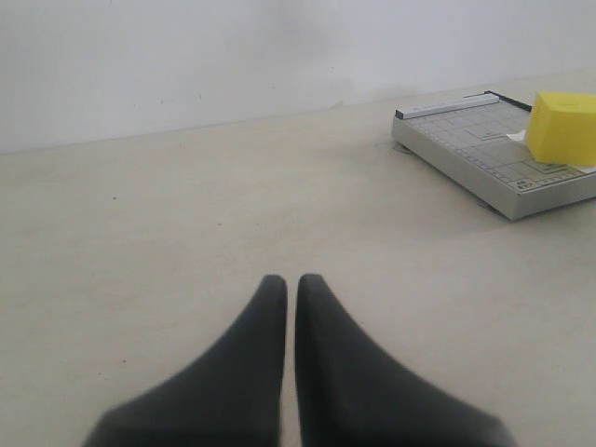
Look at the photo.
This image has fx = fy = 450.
point [581, 143] z-depth (cm): 47.9
point [277, 183] depth (from camera) (cm): 53.6
point [331, 393] compared to point [481, 264], nearer: point [331, 393]
distance from camera to point [409, 233] (cm): 45.4
distance camera to point [71, 366] (cm): 32.4
point [151, 19] camera depth (cm): 57.6
range point [71, 366] to point [277, 183] (cm): 29.1
